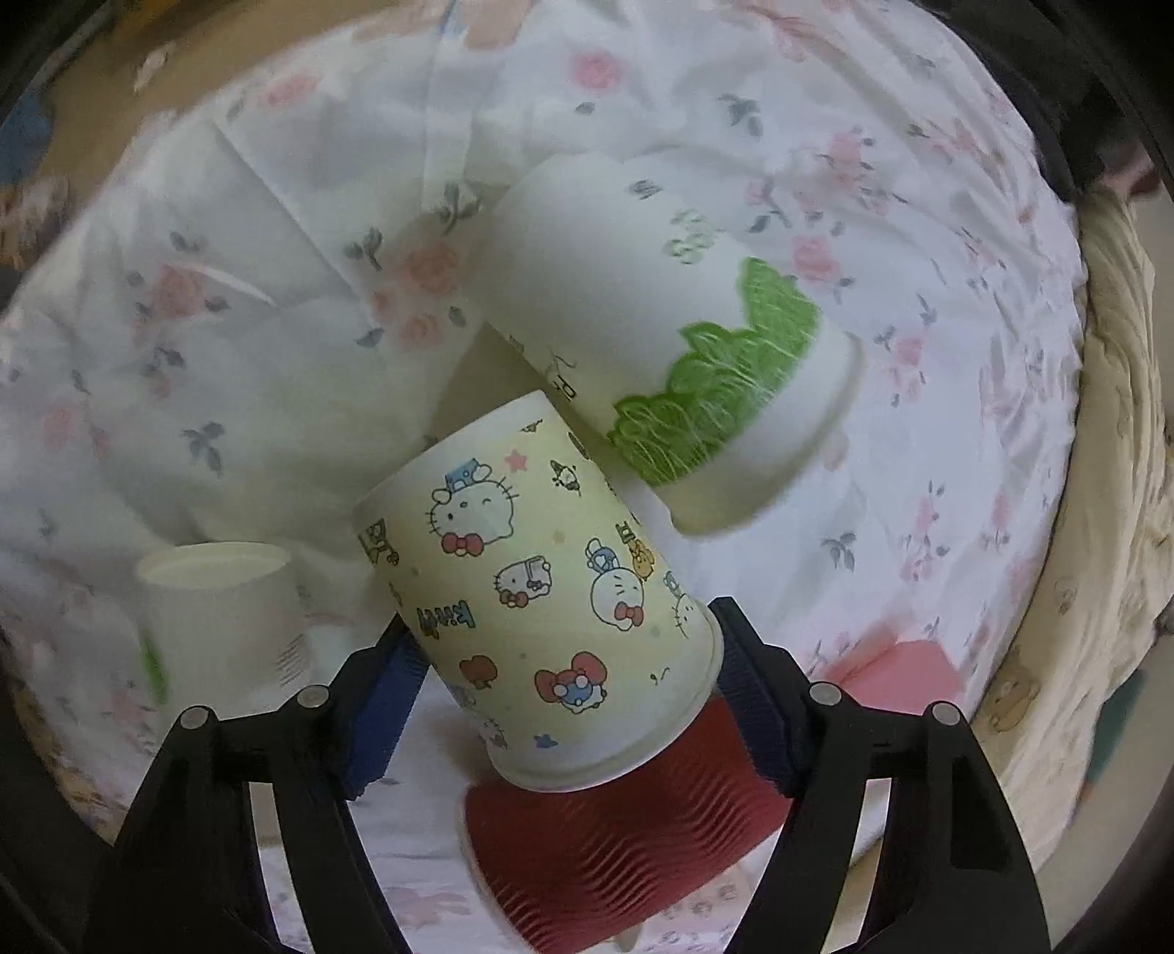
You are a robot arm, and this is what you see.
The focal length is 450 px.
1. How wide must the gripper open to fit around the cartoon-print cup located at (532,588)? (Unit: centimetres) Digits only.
5.1
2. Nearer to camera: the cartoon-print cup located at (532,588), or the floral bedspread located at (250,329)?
cartoon-print cup
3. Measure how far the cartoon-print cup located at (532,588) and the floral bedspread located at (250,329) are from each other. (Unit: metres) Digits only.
0.119
